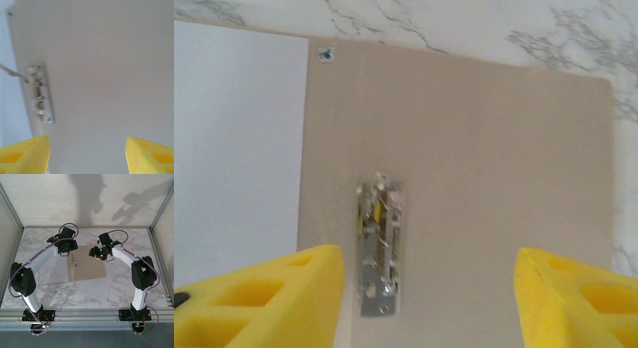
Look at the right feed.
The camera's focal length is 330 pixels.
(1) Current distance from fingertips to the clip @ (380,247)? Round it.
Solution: 0.16 meters.
